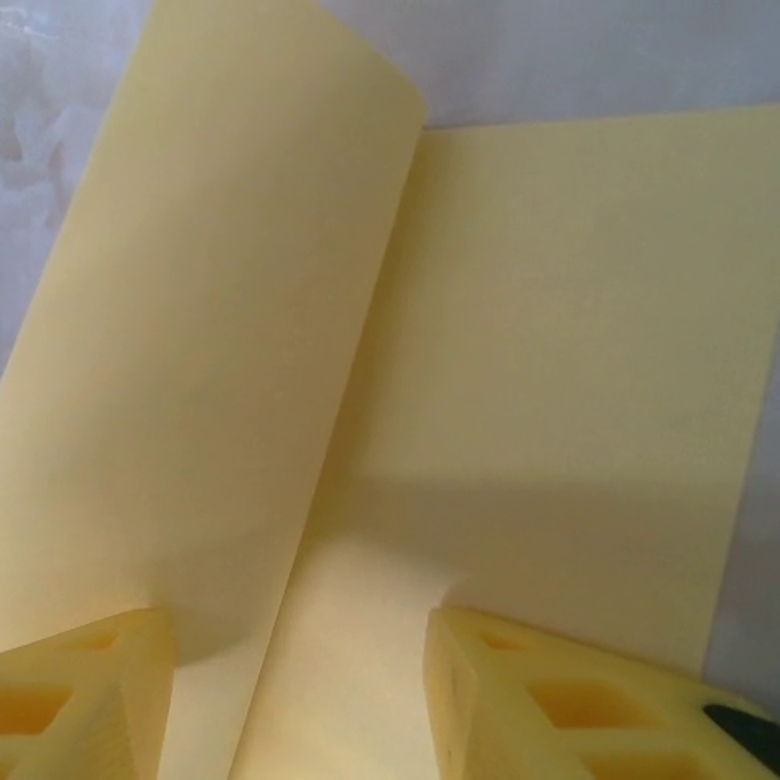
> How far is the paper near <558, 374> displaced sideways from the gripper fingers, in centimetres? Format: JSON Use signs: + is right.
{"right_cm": 3.0}
